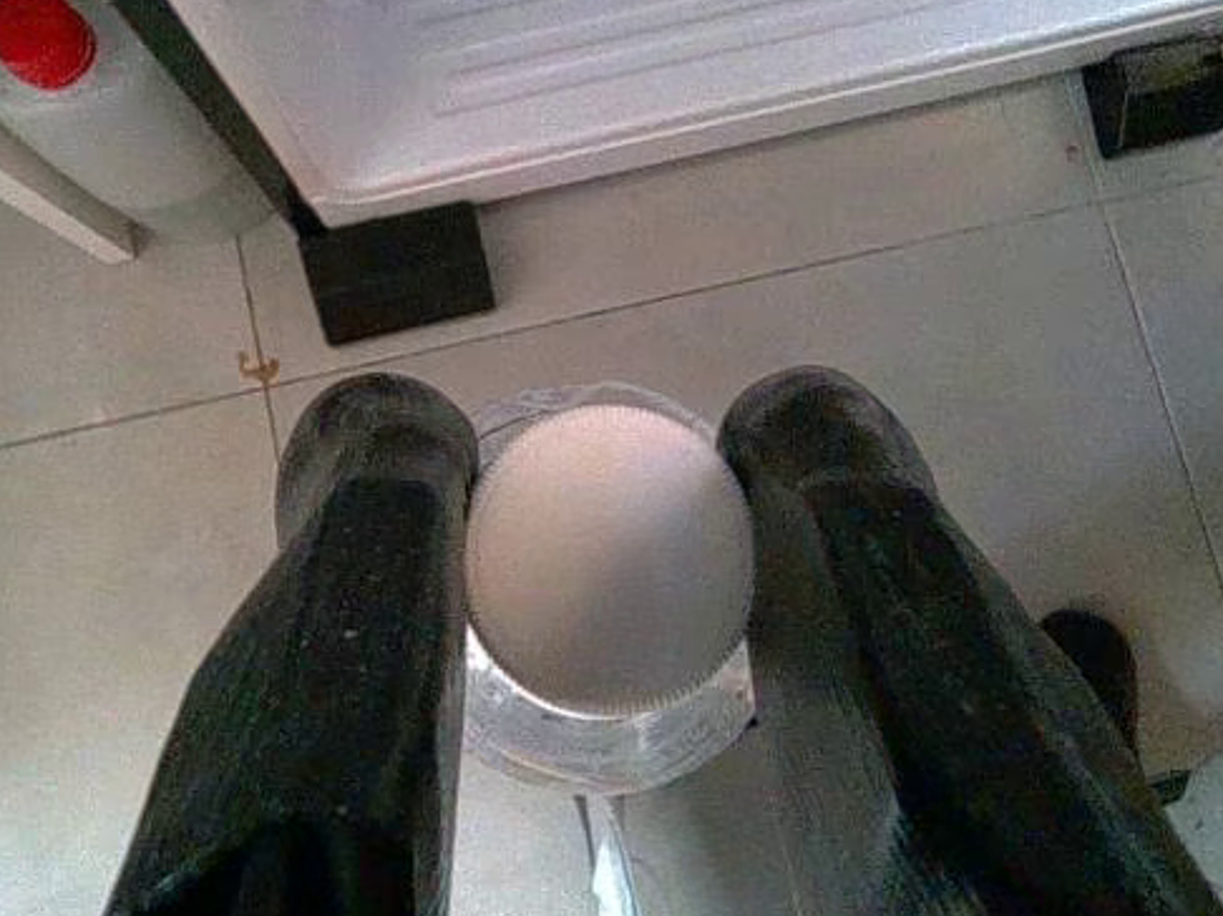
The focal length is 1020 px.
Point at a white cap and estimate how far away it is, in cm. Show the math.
Pixel: (610, 549)
Endpoints: (608, 406), (608, 713)
Size in the image = 713 − 406 = 307 px
Physical size ≈ 2.6 cm
Distance from the camera = focal length × physical size / size in the image = 1020 × 2.6 / 307 = 8.6 cm
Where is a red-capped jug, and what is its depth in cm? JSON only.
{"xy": [66, 76], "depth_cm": 46.8}
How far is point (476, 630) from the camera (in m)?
0.085
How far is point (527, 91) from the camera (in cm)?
60.2
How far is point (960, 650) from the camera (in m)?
0.062
